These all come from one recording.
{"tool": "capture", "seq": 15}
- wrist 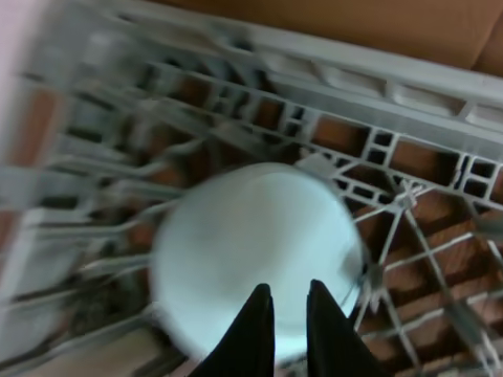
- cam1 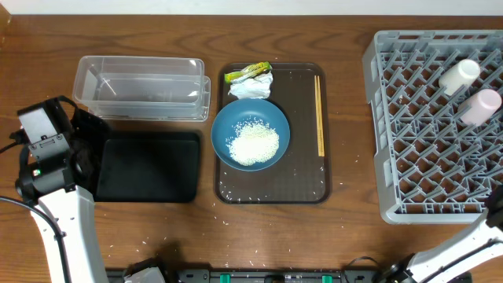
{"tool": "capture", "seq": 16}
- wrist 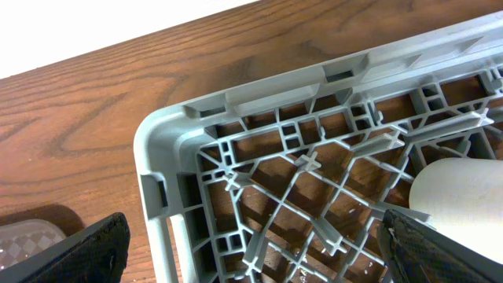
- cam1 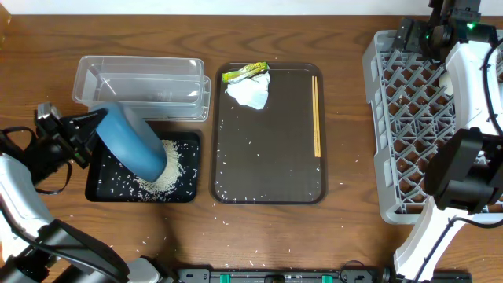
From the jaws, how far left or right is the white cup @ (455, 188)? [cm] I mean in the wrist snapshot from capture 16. Right 13.3 cm
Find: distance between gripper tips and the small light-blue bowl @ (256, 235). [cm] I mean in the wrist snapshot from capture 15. 8.9 cm
